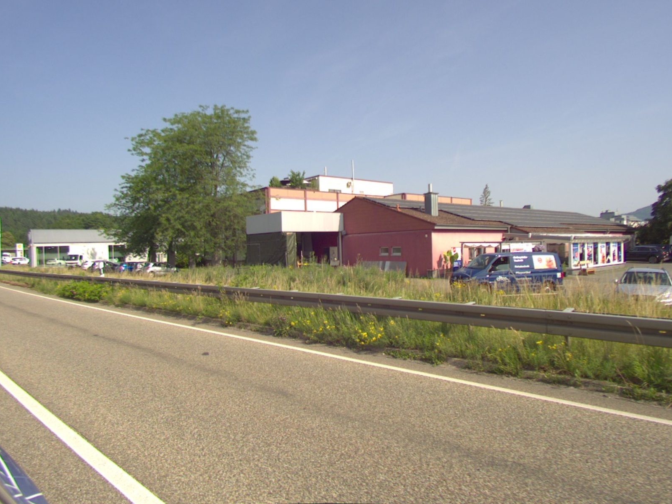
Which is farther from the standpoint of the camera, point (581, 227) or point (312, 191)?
point (312, 191)

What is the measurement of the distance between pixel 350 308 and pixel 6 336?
7058 millimetres

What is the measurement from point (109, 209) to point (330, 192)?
94.8 feet

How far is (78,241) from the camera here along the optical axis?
7175cm

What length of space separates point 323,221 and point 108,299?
21.5 meters

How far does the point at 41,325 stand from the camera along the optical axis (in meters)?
10.1

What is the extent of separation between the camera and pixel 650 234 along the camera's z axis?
4926cm

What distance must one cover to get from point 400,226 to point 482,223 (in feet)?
22.5

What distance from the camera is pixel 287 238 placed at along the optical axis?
31.5m

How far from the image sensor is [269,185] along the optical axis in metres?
59.3

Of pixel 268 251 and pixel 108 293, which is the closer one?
pixel 108 293

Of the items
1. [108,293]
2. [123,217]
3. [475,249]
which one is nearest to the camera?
[108,293]

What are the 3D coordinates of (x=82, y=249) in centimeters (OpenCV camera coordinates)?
(-3763, -33, 6196)

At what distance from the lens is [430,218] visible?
100ft

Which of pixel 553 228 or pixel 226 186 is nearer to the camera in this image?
pixel 553 228

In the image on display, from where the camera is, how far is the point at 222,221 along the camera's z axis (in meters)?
40.2

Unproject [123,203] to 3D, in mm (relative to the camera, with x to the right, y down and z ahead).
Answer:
(-28831, -6406, 56519)

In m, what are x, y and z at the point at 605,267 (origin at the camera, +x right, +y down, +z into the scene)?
(21.70, 1.19, 34.02)

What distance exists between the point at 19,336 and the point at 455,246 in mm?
26124

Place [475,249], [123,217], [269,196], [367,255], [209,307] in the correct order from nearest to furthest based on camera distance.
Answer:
1. [209,307]
2. [475,249]
3. [367,255]
4. [269,196]
5. [123,217]

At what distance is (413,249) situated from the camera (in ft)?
96.9

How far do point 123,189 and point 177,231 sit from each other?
875 inches

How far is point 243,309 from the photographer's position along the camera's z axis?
9.15 m
